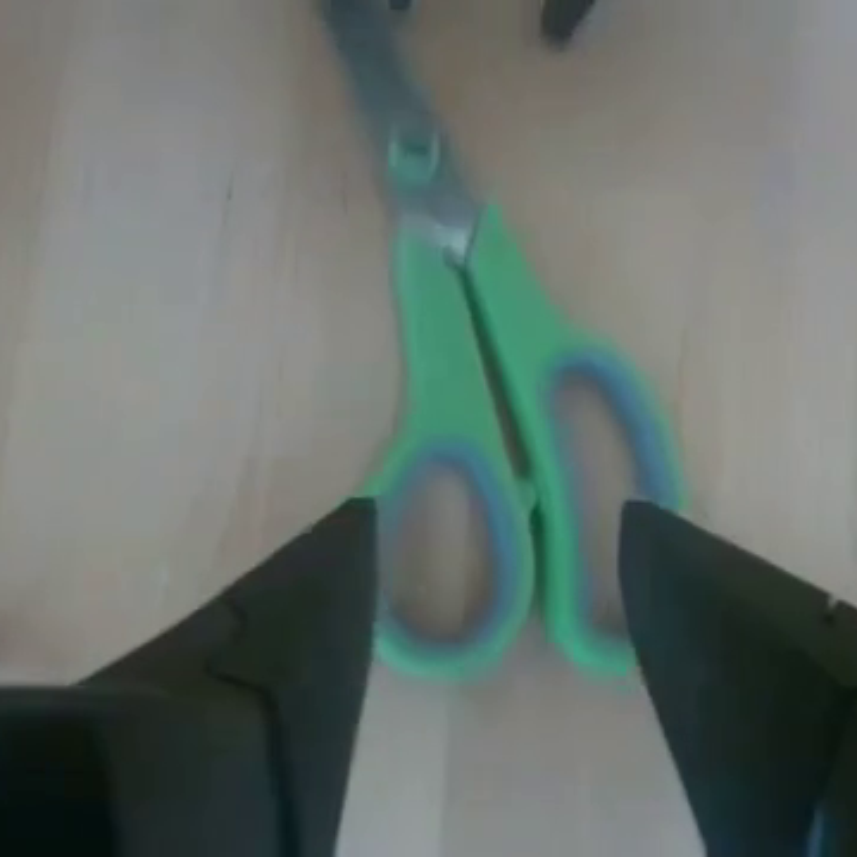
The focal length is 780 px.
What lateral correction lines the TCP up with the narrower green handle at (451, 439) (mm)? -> Roughly 5 mm to the left for the narrower green handle at (451, 439).
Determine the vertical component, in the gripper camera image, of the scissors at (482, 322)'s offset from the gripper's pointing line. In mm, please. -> Looks like 21 mm up.
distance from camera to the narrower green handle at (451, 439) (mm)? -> Roughly 153 mm from the viewpoint.
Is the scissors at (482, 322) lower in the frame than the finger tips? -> No.
